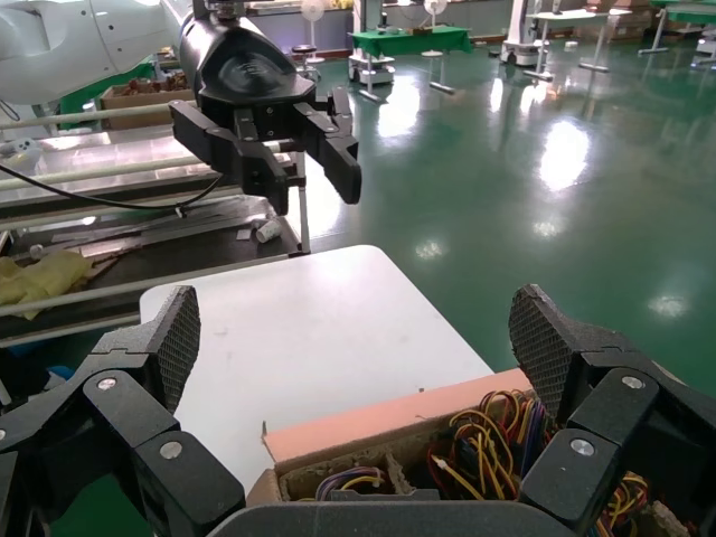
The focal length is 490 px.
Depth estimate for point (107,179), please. 1.24 metres
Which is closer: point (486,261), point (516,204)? Point (486,261)
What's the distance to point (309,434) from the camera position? 0.44 metres
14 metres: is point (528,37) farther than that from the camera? No
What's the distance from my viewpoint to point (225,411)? 0.75 metres
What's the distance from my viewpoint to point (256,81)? 0.33 metres
